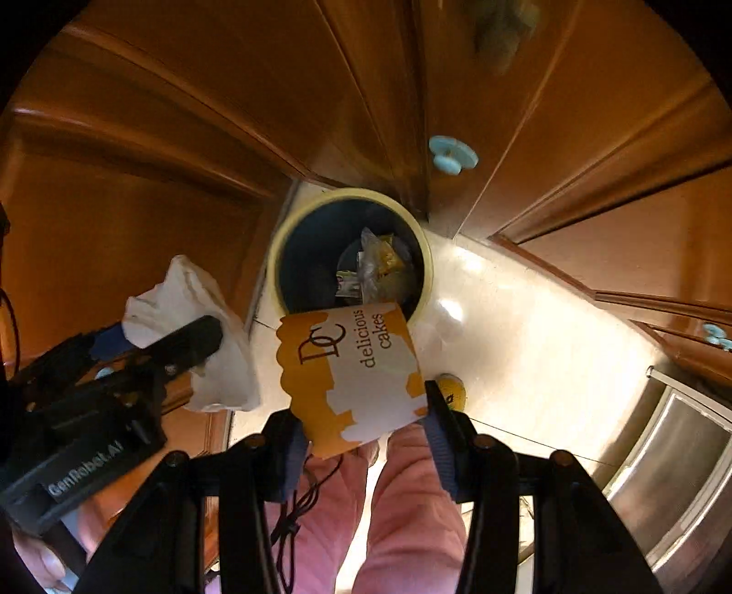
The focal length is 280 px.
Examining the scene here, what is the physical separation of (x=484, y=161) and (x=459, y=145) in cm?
2.3

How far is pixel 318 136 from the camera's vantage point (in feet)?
0.854

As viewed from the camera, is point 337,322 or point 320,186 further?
point 320,186

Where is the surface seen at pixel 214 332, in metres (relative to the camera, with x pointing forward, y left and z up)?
(0.145, 0.088, -0.011)

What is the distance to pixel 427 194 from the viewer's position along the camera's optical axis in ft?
1.047

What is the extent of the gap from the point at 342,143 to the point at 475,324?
45.8 cm

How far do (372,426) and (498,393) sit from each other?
583 mm

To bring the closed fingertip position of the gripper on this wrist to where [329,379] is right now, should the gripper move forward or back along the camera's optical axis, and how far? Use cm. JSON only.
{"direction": "back", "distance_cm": 2.2}

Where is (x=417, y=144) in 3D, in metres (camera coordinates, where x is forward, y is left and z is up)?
(0.195, -0.041, 0.137)

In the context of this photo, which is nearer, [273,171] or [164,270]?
[164,270]

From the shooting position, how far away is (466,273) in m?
0.565

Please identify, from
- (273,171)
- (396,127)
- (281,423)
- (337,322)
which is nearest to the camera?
(281,423)

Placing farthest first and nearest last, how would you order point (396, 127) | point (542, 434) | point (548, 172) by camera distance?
point (542, 434)
point (396, 127)
point (548, 172)

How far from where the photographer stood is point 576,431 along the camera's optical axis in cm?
55.3

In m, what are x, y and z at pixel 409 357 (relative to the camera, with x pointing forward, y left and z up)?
(0.114, -0.017, -0.018)

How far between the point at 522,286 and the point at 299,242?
1.528 ft

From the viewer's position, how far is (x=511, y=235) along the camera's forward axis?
373 mm

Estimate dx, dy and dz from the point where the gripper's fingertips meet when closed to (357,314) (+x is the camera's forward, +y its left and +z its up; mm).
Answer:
(-4, 5, 36)

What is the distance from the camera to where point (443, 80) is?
0.307 ft

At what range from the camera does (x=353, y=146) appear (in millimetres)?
258

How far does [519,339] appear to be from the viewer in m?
0.560

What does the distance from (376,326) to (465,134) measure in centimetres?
12.8

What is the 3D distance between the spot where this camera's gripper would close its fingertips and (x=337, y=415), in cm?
2.9

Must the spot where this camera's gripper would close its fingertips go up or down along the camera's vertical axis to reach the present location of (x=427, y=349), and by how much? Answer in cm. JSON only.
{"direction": "down", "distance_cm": 4.3}

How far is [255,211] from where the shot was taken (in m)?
0.505

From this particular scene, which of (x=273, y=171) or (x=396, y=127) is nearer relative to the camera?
(x=396, y=127)

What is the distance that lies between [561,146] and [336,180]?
1.366ft
